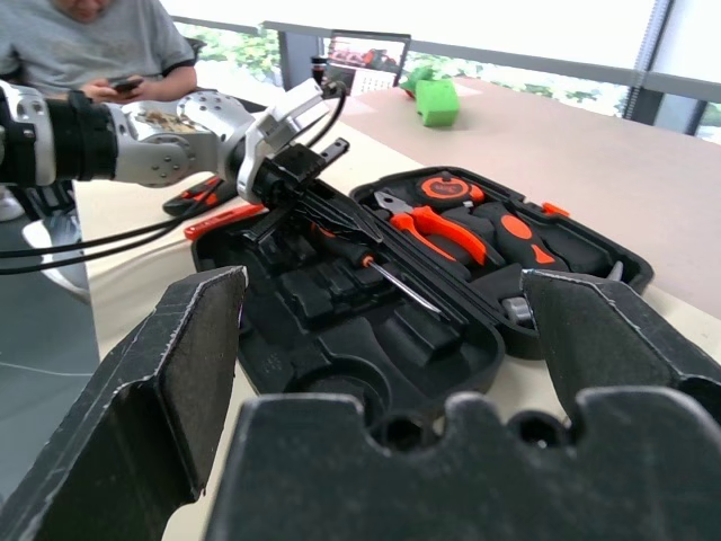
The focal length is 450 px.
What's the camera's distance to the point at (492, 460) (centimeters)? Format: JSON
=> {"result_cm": 4.2}
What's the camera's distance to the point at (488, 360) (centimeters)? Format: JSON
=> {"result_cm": 26.6}
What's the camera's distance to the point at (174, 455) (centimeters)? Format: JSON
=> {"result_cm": 6.5}
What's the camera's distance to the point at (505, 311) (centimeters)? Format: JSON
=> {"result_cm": 29.0}
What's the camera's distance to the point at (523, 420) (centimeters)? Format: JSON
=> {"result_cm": 4.5}
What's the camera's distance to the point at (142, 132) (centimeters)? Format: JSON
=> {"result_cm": 32.3}
